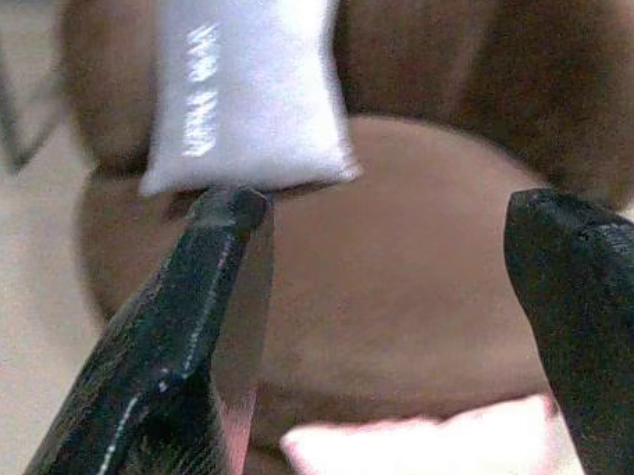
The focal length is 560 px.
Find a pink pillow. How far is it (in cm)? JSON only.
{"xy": [419, 456], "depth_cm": 50.7}
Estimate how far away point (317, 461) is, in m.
0.493
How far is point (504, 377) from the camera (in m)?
0.557
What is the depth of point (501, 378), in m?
0.556
